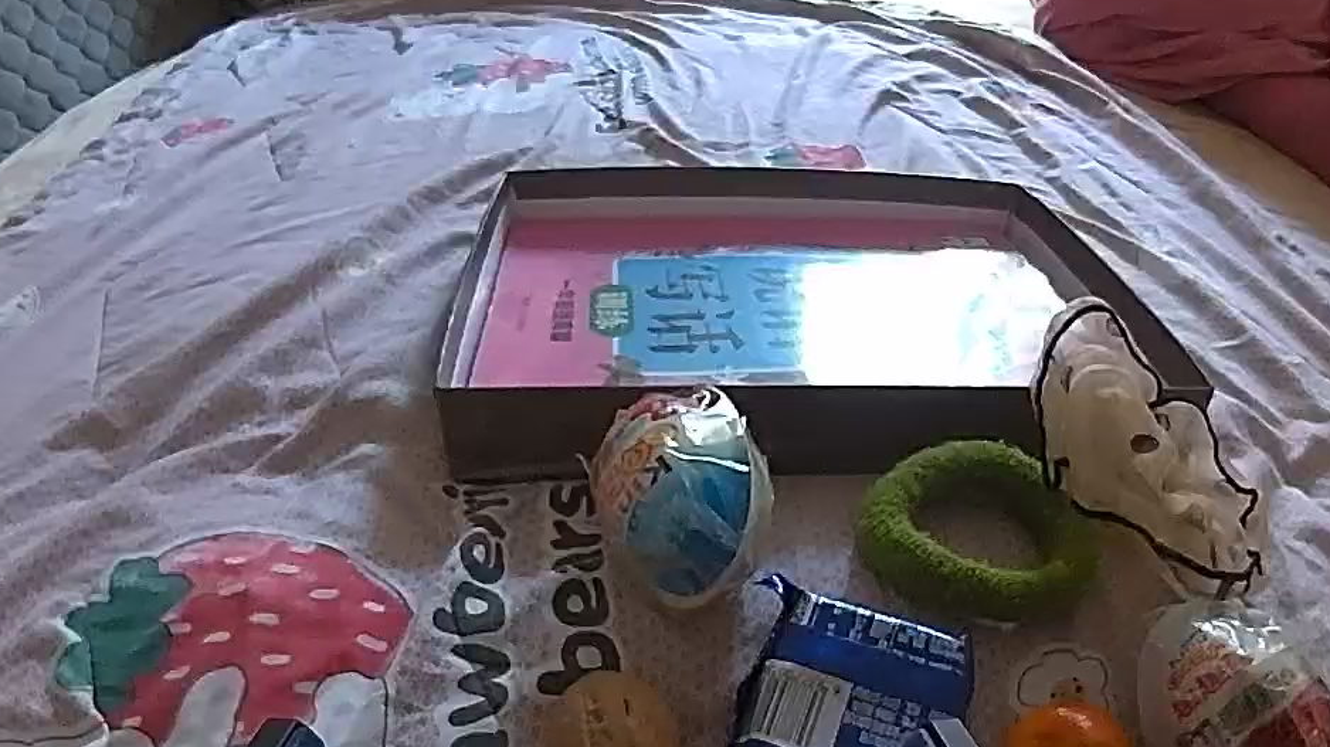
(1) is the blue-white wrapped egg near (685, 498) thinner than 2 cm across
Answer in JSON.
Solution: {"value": false}
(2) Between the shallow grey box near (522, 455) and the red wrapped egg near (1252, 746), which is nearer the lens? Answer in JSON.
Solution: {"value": "red wrapped egg"}
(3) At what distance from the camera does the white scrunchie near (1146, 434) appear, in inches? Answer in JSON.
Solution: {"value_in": 8.7}
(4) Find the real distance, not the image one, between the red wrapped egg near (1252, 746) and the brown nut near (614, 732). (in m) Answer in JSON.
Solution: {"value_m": 0.164}
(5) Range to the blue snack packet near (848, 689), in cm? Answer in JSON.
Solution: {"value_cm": 21.0}
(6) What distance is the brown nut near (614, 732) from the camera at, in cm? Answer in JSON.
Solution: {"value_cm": 20.6}
